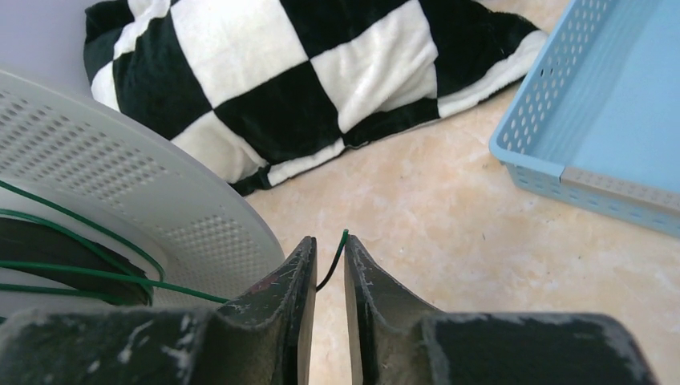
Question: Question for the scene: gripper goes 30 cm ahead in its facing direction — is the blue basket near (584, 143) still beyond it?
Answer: No.

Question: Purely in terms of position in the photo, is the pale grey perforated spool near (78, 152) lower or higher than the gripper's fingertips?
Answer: The pale grey perforated spool near (78, 152) is higher in the photo.

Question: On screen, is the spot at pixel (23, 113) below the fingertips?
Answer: No.

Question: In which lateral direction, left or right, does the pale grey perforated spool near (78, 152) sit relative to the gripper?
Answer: From what I can see, left.

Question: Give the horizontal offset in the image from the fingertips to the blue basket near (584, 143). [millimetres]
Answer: About 245 mm to the right.

